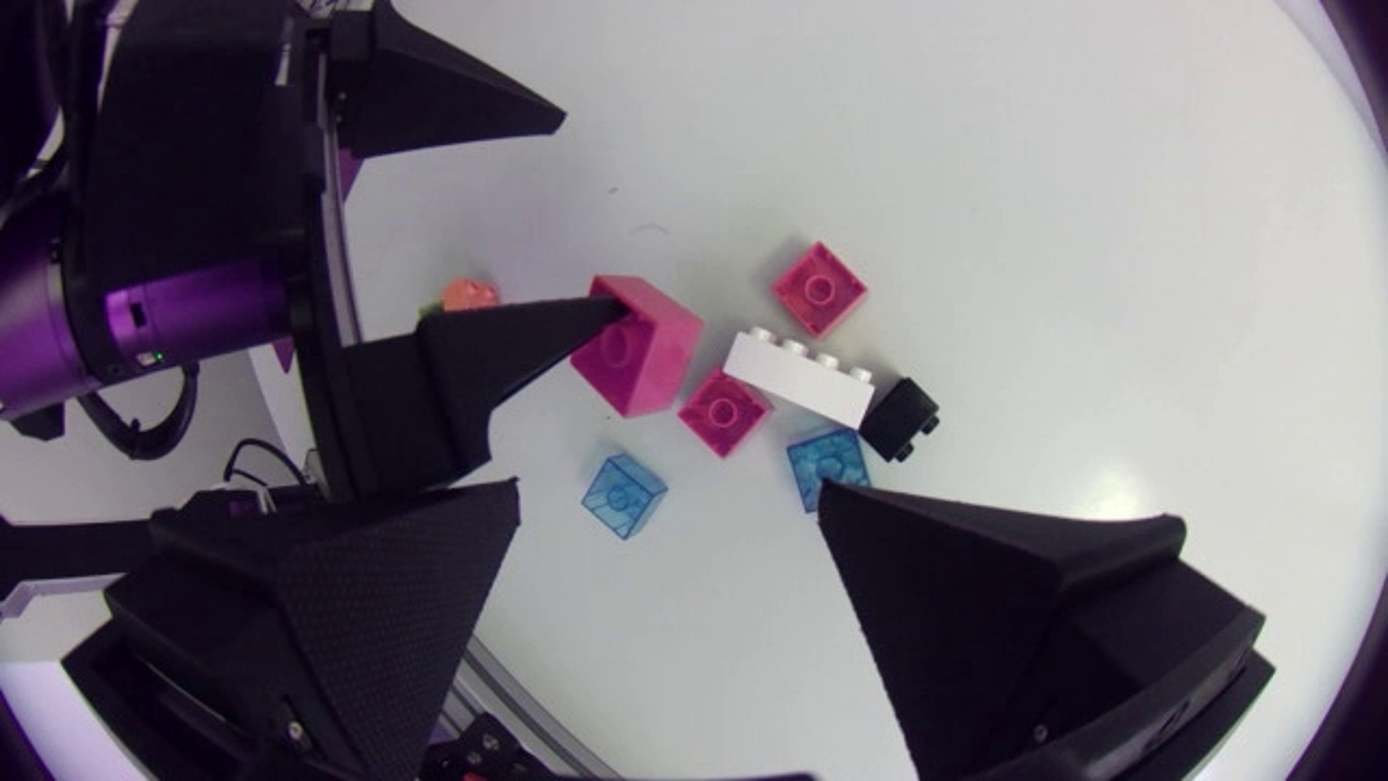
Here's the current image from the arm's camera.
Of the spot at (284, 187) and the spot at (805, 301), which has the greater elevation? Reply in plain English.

The spot at (284, 187) is higher.

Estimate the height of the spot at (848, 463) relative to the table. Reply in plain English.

Its height is 0.018 meters.

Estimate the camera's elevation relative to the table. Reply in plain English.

The camera is at 0.234 meters.

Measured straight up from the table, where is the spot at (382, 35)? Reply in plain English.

It's 0.179 meters up.

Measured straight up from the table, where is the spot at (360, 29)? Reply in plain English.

It's 0.182 meters up.

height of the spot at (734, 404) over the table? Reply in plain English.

It's 0.017 meters up.

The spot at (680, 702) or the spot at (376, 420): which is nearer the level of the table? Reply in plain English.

The spot at (680, 702) is lower.

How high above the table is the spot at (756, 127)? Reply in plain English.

Its height is 0.000 meters.

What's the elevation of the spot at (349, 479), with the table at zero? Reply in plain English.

It's 0.185 meters up.

